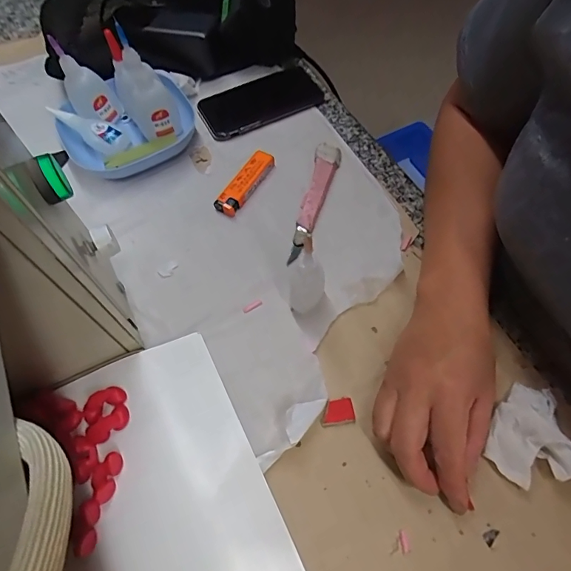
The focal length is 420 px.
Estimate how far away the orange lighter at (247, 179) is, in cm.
43.0
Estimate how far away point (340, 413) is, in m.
0.318
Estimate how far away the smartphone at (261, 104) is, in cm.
48.9
